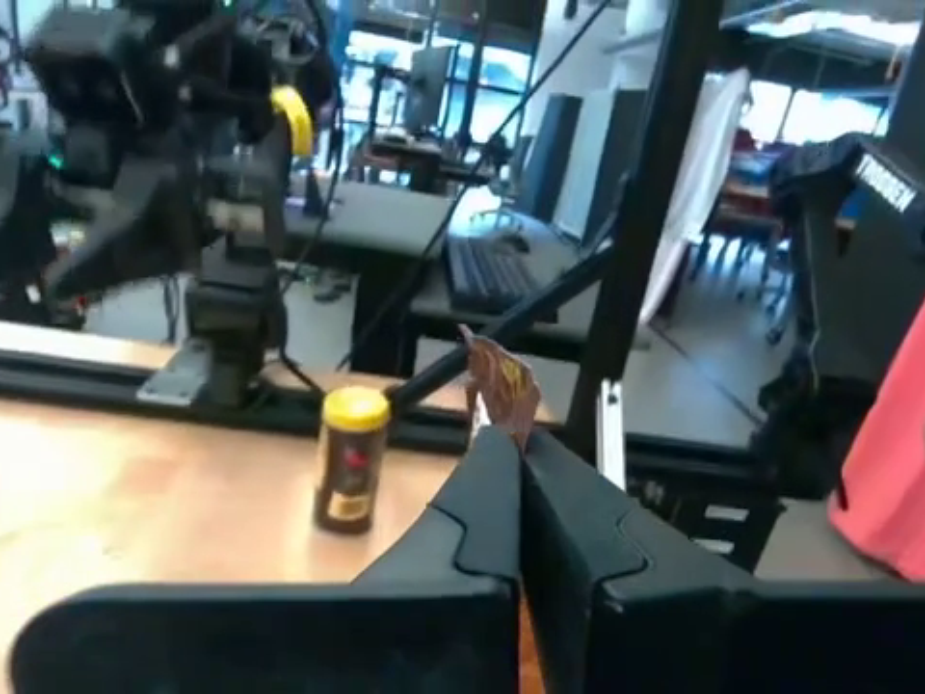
Prompt: width of the yellow-lidded jar @ [353, 405]? In metres, please. Number only.
Response: 0.046

Prompt: Please tell me the depth of the yellow-lidded jar @ [353, 405] as seen from the camera. In metres, please. Number only.
Response: 0.463

